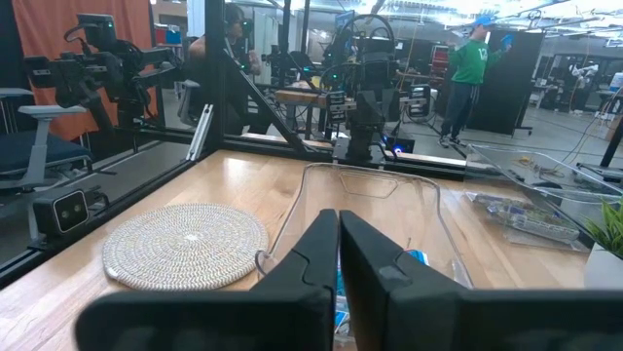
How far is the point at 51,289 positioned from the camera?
0.318 m

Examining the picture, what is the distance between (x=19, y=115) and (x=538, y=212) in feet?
8.777

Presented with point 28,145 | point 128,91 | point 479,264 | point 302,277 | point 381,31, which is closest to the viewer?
point 302,277

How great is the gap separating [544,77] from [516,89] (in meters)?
0.446

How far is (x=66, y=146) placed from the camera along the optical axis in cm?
182.0

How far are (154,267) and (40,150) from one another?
5.689 ft

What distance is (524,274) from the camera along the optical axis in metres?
0.419

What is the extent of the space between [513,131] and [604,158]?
1.237m

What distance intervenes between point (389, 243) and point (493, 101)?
5.254m

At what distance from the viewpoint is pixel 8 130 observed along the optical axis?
1932 millimetres

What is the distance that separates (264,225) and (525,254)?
389 mm

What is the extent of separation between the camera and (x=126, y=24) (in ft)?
7.123

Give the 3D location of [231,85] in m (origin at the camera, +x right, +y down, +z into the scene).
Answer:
(-0.197, -0.224, 0.771)

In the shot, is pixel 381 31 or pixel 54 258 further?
pixel 381 31

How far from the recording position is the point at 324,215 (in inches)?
3.88

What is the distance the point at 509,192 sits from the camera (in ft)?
1.837

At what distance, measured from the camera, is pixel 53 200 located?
37.6 centimetres

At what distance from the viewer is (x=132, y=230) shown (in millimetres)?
415

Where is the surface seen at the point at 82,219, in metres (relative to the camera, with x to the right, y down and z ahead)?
(-0.302, 0.056, 0.411)

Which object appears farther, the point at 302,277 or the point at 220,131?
the point at 220,131

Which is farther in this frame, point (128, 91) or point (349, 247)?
point (128, 91)

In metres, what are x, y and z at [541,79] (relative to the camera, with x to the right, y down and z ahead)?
(3.258, -1.379, 4.418)

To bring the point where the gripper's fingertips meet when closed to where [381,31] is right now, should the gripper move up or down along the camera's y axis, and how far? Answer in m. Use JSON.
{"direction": "up", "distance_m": 0.322}

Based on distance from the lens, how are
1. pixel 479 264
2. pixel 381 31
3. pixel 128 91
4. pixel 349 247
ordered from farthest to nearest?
1. pixel 128 91
2. pixel 381 31
3. pixel 479 264
4. pixel 349 247

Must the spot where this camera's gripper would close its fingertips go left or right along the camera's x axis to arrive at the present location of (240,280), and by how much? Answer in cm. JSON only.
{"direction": "left", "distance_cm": 9.0}

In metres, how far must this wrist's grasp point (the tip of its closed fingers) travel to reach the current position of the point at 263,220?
0.394

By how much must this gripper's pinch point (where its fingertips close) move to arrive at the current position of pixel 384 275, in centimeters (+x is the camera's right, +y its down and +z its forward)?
(0.4, 0.1, -4.6)
